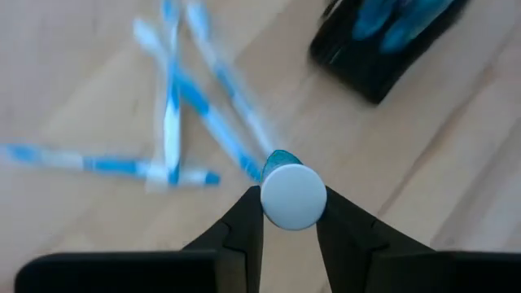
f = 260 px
- the white cap seen at <294, 196> grasp width: 2.1 centimetres.
- nearest to cam (the toothbrush seen at <198, 15>|the white cap seen at <294, 196>): The white cap.
